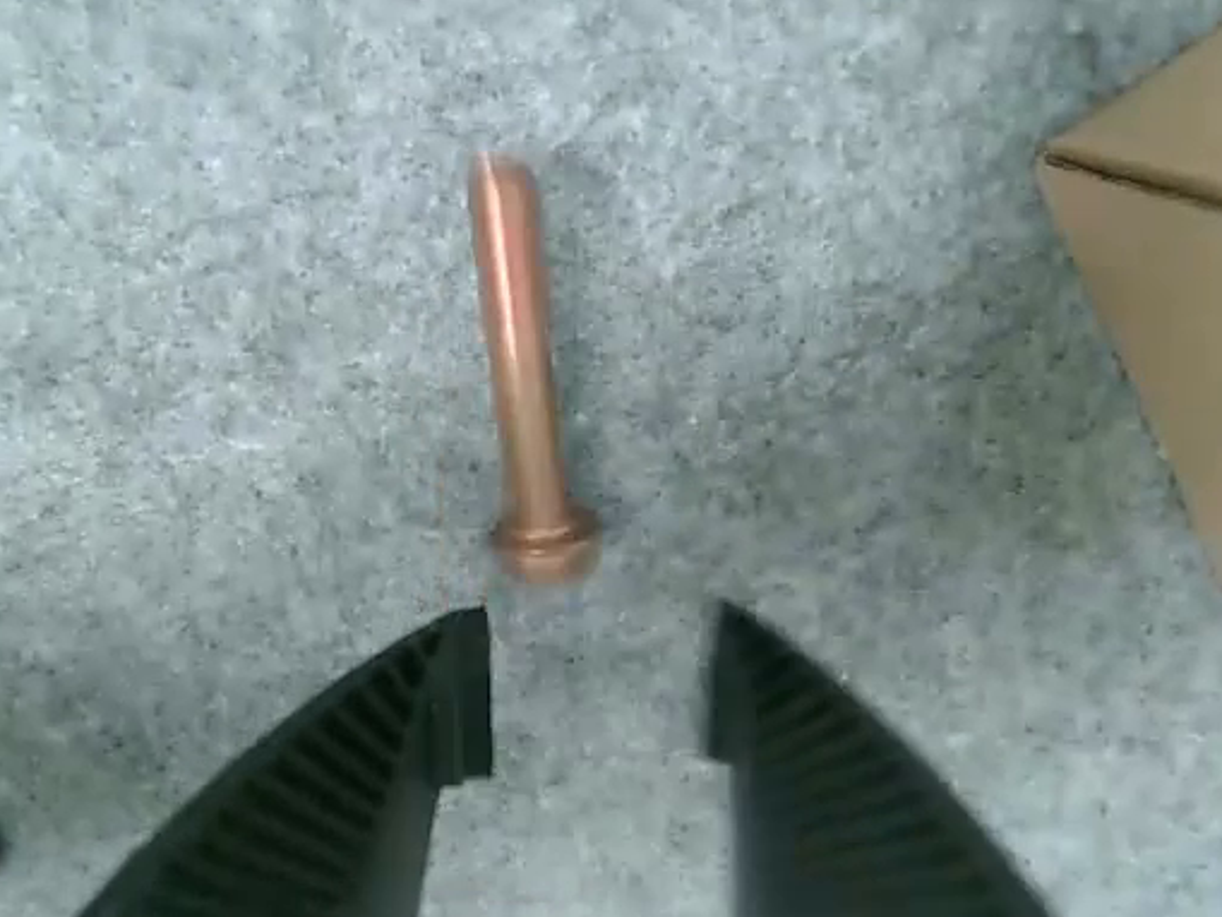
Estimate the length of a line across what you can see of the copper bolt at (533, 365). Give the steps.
True span ~ 7.2 cm
Edge pixels: (519, 164), (549, 580)
Apparent span = sqrt((549 - 519)**2 + (580 - 164)**2) = 417 px
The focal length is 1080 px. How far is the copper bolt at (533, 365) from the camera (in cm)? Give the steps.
Depth = focal length * true span / apparent span = 1080 * 7.2 / 417 = 18.6 cm
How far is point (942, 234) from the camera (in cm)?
18.8
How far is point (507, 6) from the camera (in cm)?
16.4
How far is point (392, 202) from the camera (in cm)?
17.4
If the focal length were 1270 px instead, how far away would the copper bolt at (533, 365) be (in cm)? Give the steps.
Depth = focal length * true span / apparent span = 1270 * 7.2 / 417 = 21.9 cm
